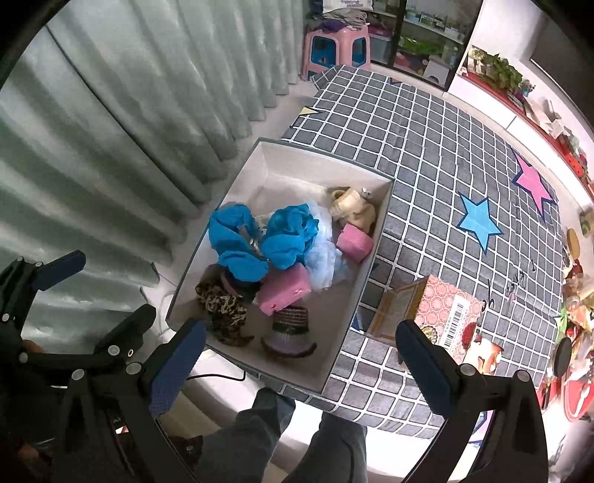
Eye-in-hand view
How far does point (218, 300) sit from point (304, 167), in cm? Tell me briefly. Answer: Straight-line distance, point (304, 167) to point (218, 300): 22.9 cm.
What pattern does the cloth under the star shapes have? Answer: It has a grey check pattern with white lines.
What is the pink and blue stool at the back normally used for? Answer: Sitting on
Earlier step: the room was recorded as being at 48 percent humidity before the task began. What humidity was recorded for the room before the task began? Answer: The recorded humidity was 48 percent.
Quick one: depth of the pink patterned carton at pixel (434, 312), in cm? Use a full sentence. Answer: Seen from the camera, the pink patterned carton at pixel (434, 312) lies at a depth of 17.8 cm.
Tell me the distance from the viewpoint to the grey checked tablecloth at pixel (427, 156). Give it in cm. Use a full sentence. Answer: The depth at the grey checked tablecloth at pixel (427, 156) is 38.6 cm.
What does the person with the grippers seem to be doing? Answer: They seem to be sorting or picking up small items from a large open box.
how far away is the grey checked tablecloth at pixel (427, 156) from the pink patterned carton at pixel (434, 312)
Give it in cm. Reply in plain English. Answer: Straight-line distance, the pink patterned carton at pixel (434, 312) to the grey checked tablecloth at pixel (427, 156): 35.6 cm.
